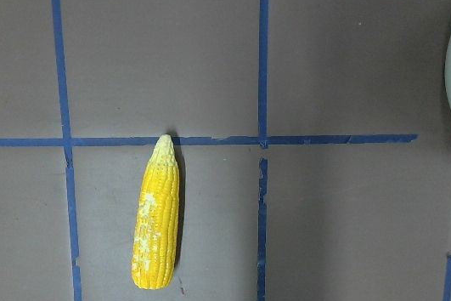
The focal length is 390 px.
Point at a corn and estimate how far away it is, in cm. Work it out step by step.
Position in the image: (156, 226)
Edge pixels: (151, 288), (164, 135)
Size in the image = sqrt((164 - 151)^2 + (288 - 135)^2) = 154 px
Actual size: about 18.6 cm
Depth = focal length * actual size / size in the image = 390 * 18.6 / 154 = 47.1 cm
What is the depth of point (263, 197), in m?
0.486
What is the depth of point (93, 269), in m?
0.509
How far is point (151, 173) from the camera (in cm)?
45.7
